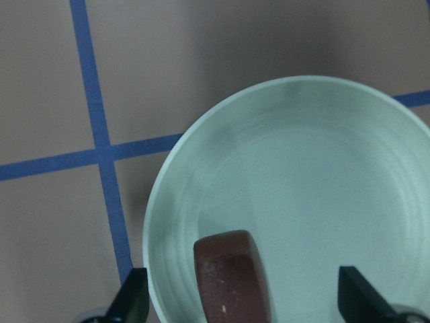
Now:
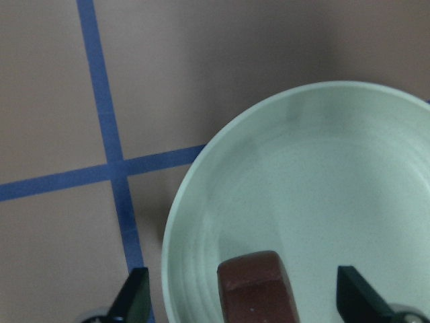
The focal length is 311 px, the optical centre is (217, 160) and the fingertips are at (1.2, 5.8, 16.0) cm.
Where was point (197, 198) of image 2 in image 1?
[177, 181]
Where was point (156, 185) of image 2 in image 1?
[142, 169]
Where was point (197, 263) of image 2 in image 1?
[177, 241]
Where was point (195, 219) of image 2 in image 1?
[175, 200]
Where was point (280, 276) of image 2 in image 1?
[248, 251]
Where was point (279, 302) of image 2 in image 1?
[247, 275]
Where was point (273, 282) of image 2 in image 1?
[242, 256]
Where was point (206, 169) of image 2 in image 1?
[186, 153]
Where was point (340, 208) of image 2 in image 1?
[312, 194]
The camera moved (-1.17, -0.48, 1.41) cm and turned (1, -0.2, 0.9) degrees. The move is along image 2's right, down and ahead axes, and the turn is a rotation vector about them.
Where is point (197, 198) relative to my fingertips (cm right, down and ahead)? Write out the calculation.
Same point in image 1: (177, 181)
Lens distortion: small
With the camera's turn undone = (177, 181) rotated by (-1, 0.2, -0.9) degrees = (178, 187)
Shift in x = 178 - 197 = -19 px
Pixels from centre = 178 - 217 = -39 px
Depth = (focal length * move right - pixels from centre * move ahead) / shift = (311 * (-1.17) - (-39) * 1.41) / (-19) = (-363.87 - (-54.99)) / (-19) = -308.88 / (-19) = 16.3 cm
Right of the camera = (x - centre x) * depth / focal length = (197 - 217) * 16.3 / 311 = -1.0 cm
Down from the camera = (y - centre y) * depth / focal length = (198 - 160) * 16.3 / 311 = 2.0 cm
Offset = (right, down, depth) - fingertips = (-1.0, 2.0, 16.3) - (1.2, 5.8, 16.0) = (-2.2, -3.8, 0.3) cm
Between the fingers? no
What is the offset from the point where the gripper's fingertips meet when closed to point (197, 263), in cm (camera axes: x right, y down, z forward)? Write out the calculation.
Same point in image 1: (177, 241)
Lens distortion: small
With the camera's turn undone = (177, 241) rotated by (-1, 0.2, -0.9) degrees = (179, 247)
Shift in x = 179 - 197 = -18 px
Pixels from centre = 179 - 217 = -38 px
Depth = (focal length * move right - pixels from centre * move ahead) / shift = (311 * (-1.17) - (-38) * 1.41) / (-18) = (-363.87 - (-53.58)) / (-18) = -310.29 / (-18) = 17.2 cm
Right of the camera = (x - centre x) * depth / focal length = (197 - 217) * 17.2 / 311 = -1.1 cm
Down from the camera = (y - centre y) * depth / focal length = (263 - 160) * 17.2 / 311 = 5.7 cm
Offset = (right, down, depth) - fingertips = (-1.1, 5.7, 17.2) - (1.2, 5.8, 16.0) = (-2.3, -0.1, 1.2) cm
Between the fingers? maybe
